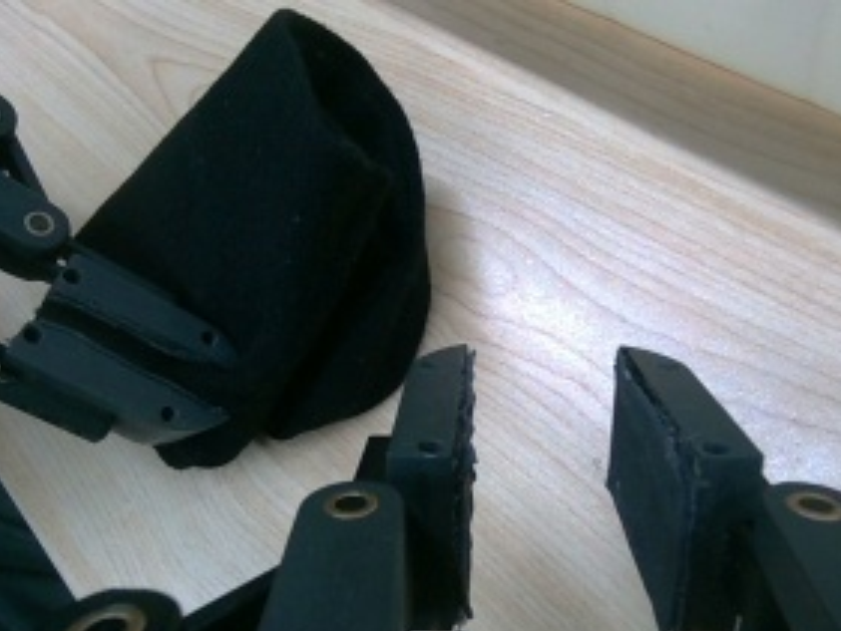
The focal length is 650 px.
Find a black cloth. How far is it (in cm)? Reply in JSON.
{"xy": [264, 216], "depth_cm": 13.9}
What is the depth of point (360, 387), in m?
0.158
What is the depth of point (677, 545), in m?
0.074
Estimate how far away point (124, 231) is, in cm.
15.3
